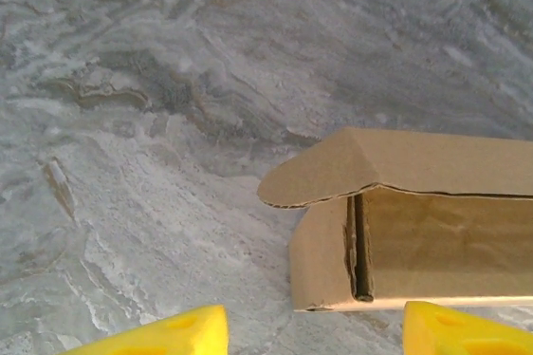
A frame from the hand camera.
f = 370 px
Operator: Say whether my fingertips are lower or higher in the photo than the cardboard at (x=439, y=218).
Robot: lower
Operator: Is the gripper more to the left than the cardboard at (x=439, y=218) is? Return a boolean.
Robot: true
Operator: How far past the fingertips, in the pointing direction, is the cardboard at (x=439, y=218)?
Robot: 1.9 in
